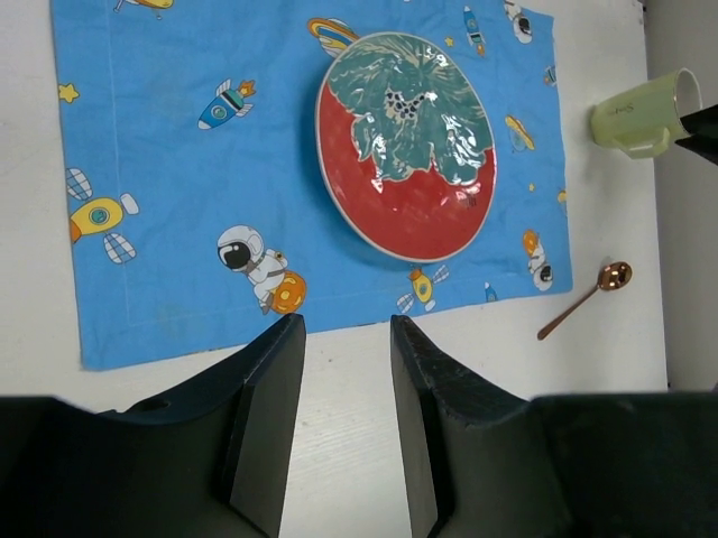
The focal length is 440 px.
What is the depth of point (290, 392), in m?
0.123
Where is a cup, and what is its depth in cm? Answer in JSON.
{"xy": [640, 113], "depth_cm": 55.6}
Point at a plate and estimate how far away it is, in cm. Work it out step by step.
Pixel: (405, 146)
Edge pixels: (386, 31), (424, 261)
Apparent span = √((424 - 386)² + (261 - 31)²) = 233 px
Real span ≈ 21.3 cm
Depth = focal length · real span / apparent span = 440 · 21.3 / 233 = 40.2 cm
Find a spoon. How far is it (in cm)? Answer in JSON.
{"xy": [613, 276], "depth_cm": 62.7}
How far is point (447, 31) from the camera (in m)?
0.463
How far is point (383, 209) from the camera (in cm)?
39.8
